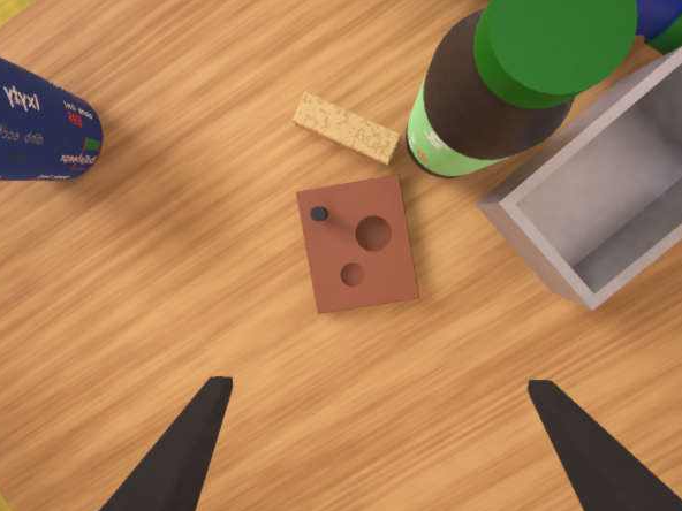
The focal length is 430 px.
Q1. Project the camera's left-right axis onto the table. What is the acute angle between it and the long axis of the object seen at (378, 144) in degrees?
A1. 24

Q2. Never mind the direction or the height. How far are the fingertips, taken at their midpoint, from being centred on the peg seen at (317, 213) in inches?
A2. 2.1

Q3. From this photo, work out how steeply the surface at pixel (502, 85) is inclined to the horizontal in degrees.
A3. 90

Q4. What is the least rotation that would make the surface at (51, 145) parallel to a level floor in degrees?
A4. 87

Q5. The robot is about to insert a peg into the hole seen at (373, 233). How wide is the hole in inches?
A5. 0.7

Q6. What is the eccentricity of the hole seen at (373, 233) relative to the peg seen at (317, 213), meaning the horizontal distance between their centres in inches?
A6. 1.1

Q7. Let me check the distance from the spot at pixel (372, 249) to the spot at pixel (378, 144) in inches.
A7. 2.1

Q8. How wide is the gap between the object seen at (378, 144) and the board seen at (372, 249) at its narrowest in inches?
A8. 0.2

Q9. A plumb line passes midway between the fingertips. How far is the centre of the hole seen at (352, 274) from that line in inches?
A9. 0.7

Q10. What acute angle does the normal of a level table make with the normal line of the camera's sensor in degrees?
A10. 7

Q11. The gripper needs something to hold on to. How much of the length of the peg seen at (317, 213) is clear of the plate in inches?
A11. 0.5

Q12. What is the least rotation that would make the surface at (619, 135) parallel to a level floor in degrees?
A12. 0

